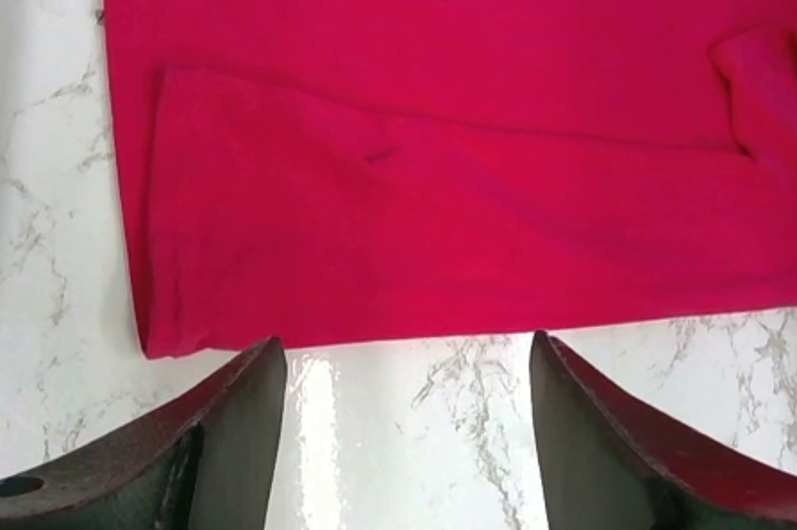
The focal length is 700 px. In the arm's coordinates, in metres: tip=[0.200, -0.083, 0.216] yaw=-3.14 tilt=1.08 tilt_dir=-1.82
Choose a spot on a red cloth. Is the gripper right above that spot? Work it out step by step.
Red cloth: pixel (447, 82)
Spot straight below the gripper: (227, 362)
Gap right in the picture ≈ 0.118 m
Gap up in the picture ≈ 0.160 m
Picture right, in the arm's axes = (cos(yaw), sin(yaw)) = (cos(-3.14), sin(-3.14)) = (-1.000, -0.002)
Picture up, in the arm's axes = (-sin(yaw), cos(yaw)) = (0.002, -1.000)
Move = gap right × picture right + gap up × picture up = 0.118 × (-1.000, -0.002) + 0.160 × (0.002, -1.000) = (-0.118, -0.160) m
Goal = tip + move = (0.200, -0.083) + (-0.118, -0.160) = (0.082, -0.243) m
Distance to move = √((-0.118)² + (-0.160)²) = 0.199 m
Lined up (within 0.02 m)? 0.199 ≥ 0.02, so no
